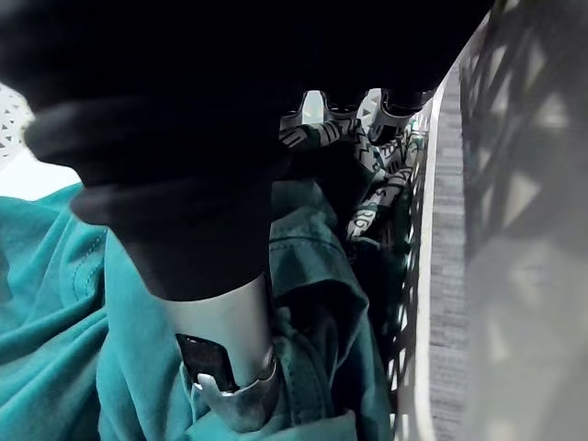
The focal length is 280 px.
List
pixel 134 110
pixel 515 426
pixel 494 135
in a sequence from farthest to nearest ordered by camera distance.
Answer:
pixel 494 135
pixel 515 426
pixel 134 110

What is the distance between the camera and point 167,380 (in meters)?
0.093

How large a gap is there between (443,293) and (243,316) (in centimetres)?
7.5

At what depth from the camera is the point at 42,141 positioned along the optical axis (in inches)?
1.84

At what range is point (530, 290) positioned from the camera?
2.70 inches

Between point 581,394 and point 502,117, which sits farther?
point 502,117

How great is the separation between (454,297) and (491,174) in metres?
0.042

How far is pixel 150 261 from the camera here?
0.060 metres

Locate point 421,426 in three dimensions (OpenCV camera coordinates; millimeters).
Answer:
(41, 61, 86)

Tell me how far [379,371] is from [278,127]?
94mm

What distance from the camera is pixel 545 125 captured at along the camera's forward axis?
2.66 inches

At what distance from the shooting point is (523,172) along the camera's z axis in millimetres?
73

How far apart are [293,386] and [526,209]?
7.8 centimetres

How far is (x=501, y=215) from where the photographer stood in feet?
0.263

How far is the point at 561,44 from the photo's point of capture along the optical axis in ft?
0.209

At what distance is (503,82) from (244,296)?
0.099 m

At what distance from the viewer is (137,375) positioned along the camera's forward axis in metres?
0.091

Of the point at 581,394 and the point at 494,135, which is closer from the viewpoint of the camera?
the point at 581,394

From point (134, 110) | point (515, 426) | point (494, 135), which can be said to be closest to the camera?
point (134, 110)

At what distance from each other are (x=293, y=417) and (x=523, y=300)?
0.221 feet

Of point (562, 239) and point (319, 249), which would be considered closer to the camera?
point (562, 239)

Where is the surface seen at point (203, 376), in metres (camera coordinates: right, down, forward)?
(-0.020, 0.035, 0.066)

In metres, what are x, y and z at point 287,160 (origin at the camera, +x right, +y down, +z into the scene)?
(0.000, -0.016, 0.064)
